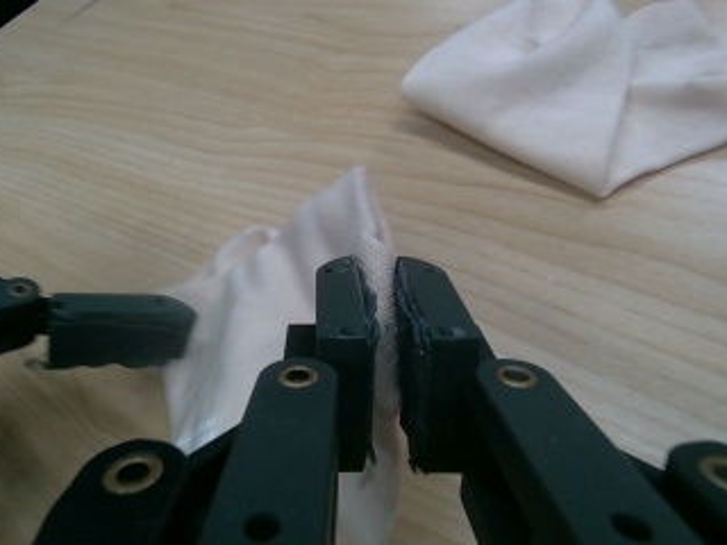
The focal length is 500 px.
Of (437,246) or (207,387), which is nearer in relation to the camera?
(207,387)

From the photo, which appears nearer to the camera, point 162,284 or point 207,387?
point 207,387

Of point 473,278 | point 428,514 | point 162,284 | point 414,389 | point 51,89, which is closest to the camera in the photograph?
point 414,389

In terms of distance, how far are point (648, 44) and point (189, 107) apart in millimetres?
210

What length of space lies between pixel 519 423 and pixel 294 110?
0.669 ft

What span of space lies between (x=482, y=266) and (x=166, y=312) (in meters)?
0.099

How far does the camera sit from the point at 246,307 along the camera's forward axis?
13.8 cm

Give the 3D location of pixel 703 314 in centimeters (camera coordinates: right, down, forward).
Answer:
(9.3, 1.2, 14.0)

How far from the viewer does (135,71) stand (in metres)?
0.291

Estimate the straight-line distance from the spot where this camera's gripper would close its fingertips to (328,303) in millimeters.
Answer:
29

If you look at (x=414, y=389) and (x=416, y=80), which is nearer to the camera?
(x=414, y=389)

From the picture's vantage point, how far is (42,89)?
306 mm

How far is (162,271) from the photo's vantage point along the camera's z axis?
0.191 meters

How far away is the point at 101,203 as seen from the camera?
224mm

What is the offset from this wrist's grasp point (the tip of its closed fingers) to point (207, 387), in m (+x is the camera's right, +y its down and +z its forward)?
(-0.045, 0.025, 0.020)

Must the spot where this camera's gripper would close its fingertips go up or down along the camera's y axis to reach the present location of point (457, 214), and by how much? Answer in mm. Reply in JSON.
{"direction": "up", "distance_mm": 27}

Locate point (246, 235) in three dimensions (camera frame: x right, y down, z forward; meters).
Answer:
(-0.043, -0.014, 0.178)

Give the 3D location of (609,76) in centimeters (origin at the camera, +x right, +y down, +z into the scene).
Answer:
(8.9, -7.1, 18.2)

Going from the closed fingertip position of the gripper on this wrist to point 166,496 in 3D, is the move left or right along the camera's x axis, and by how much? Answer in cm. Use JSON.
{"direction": "left", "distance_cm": 2.4}

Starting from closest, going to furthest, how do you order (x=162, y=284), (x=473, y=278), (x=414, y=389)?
1. (x=414, y=389)
2. (x=473, y=278)
3. (x=162, y=284)

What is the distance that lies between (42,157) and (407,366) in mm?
264

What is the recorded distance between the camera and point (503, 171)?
0.185 m

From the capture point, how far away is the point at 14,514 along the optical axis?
14.5 centimetres

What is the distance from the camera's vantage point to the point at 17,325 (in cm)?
12.4

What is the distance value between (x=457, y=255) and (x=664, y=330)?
6.2 cm

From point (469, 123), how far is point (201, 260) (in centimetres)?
11.4

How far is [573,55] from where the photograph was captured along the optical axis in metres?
0.182
